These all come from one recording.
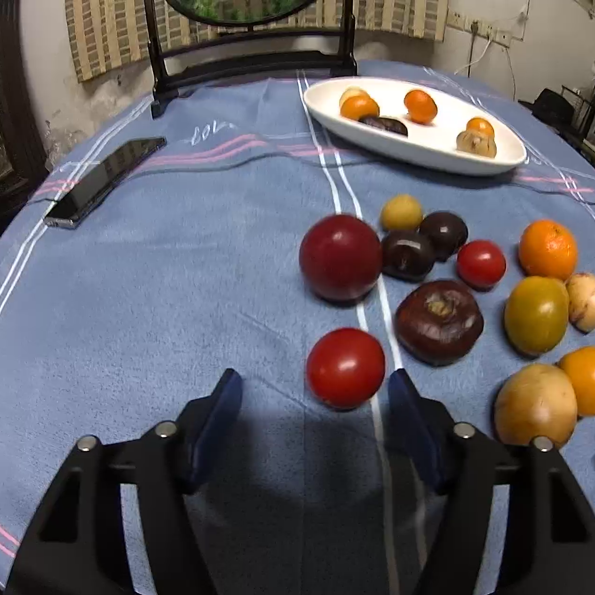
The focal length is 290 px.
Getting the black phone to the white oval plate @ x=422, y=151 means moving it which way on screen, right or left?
Right.
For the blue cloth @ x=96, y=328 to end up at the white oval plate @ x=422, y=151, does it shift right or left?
Right.
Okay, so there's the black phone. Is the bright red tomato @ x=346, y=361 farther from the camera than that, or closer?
Closer.
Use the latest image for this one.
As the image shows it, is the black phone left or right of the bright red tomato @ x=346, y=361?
Left.
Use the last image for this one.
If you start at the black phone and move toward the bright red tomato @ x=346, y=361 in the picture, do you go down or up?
Down.
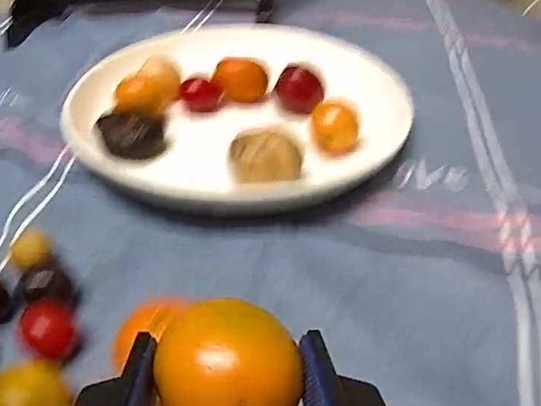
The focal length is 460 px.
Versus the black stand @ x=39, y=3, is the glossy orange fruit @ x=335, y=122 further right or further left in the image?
Right.
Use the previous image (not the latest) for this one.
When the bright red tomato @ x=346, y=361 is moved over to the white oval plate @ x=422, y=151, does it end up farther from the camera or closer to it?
Farther.
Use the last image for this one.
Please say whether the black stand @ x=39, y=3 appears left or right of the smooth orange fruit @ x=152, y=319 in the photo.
Left.
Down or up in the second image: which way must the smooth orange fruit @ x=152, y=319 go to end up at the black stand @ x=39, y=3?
Up.
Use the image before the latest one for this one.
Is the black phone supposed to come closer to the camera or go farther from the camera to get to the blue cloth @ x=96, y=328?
Closer.
